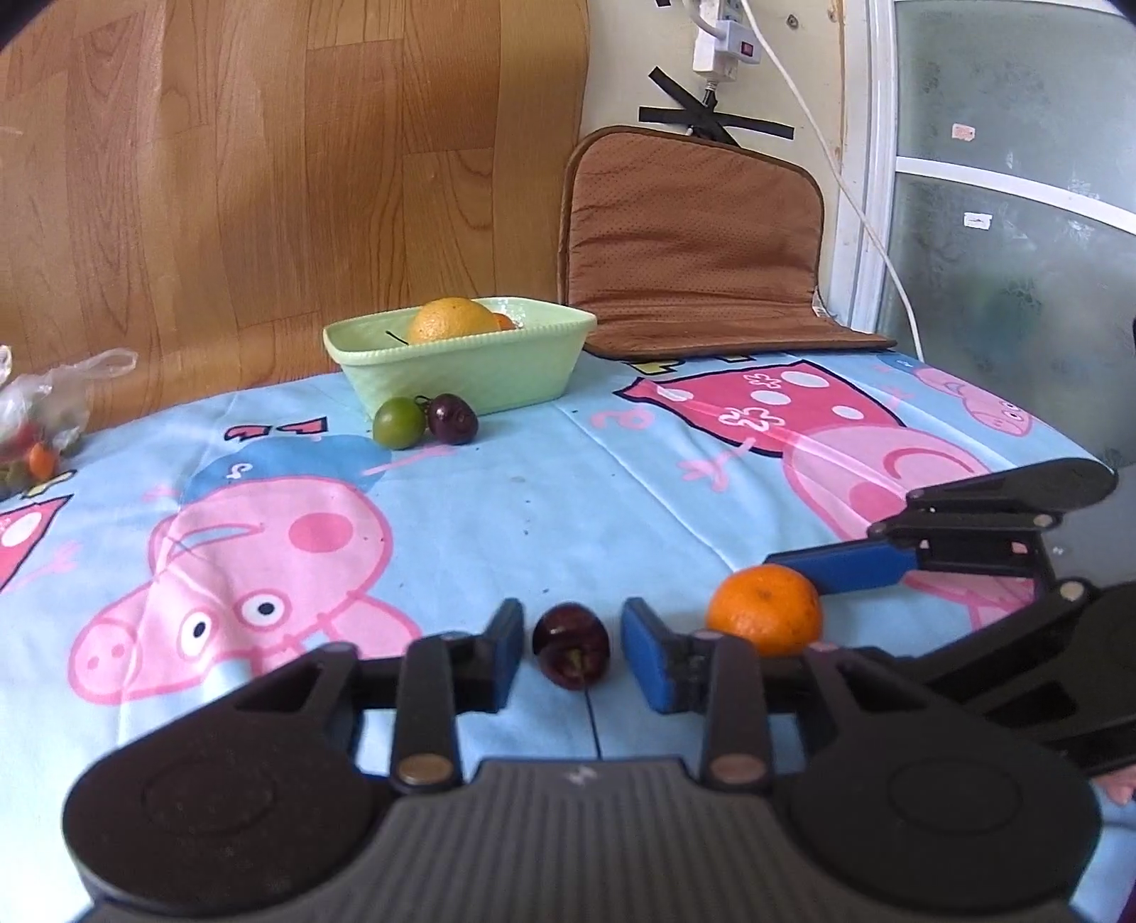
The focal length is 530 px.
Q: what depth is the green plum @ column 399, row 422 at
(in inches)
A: About 11.0 in from the camera.
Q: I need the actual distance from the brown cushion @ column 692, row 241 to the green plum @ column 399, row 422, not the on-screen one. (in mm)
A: I'd say 430 mm.
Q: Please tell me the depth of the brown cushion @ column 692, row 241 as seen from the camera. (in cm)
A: 54.9 cm from the camera.
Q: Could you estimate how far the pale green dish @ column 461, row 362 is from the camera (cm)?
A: Depth: 29.4 cm.
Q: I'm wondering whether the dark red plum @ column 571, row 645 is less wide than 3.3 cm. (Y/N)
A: Y
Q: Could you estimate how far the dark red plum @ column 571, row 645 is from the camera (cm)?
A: Its depth is about 14.6 cm.
